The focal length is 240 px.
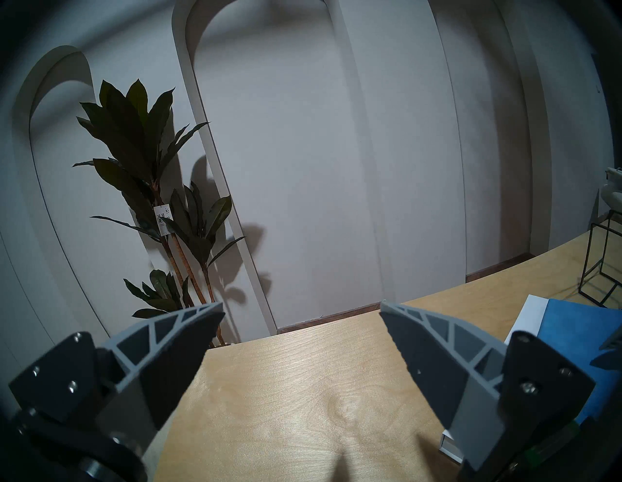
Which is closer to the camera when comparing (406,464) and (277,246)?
(406,464)

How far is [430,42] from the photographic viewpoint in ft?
3.262

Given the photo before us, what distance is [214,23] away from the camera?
1.058 m

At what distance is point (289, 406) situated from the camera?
0.318m

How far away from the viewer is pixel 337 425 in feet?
0.906

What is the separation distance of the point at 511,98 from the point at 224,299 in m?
2.272

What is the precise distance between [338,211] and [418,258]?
546 mm

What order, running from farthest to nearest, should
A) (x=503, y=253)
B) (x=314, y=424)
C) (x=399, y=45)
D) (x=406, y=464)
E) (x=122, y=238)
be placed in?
(x=503, y=253) > (x=122, y=238) > (x=399, y=45) > (x=314, y=424) > (x=406, y=464)

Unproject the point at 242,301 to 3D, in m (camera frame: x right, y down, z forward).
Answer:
(-0.371, 0.363, 1.362)

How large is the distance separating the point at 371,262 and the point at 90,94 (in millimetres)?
2048

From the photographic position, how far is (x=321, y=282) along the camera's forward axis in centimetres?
156.7

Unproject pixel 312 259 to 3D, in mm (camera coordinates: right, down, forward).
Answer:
(43, 131, 1511)

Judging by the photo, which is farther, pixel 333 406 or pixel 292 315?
pixel 292 315

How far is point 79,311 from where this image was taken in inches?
55.64

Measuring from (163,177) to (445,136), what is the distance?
145.0cm

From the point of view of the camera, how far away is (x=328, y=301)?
5.303ft

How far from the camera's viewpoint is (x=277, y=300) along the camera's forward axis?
159.1 centimetres

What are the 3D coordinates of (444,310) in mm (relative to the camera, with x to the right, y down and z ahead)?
(257, 133, 414)

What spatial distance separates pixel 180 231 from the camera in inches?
39.25

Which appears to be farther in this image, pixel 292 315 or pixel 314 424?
pixel 292 315

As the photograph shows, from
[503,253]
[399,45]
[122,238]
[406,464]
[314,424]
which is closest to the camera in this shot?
[406,464]

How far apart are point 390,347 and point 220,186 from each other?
110.8 cm

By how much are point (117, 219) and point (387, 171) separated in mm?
1617
